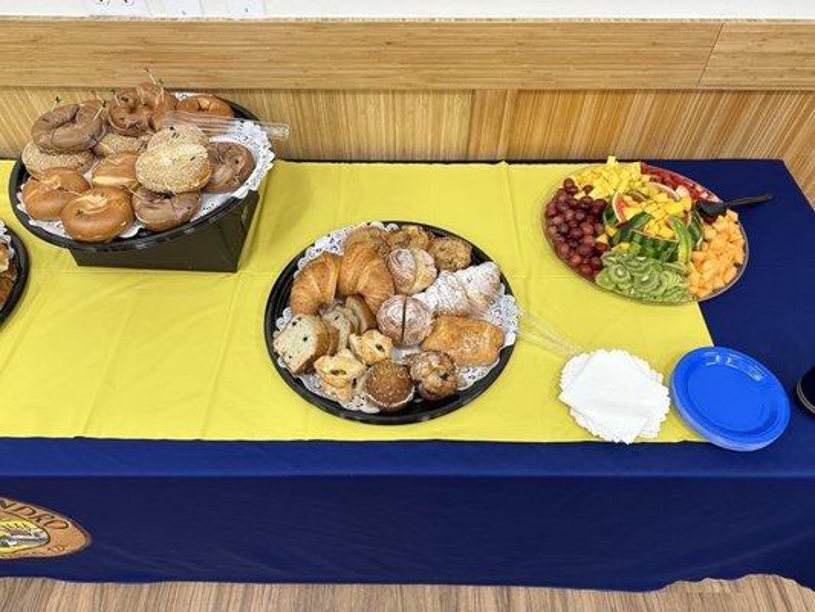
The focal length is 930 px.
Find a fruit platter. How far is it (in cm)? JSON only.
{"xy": [644, 233], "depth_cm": 157.1}
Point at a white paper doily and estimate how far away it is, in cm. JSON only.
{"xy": [210, 199], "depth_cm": 147.8}
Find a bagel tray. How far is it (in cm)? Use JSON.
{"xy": [150, 198], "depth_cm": 143.4}
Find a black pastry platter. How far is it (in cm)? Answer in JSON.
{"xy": [383, 416], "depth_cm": 139.5}
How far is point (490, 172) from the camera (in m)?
1.79
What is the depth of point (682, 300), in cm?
154.2
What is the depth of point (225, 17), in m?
1.64
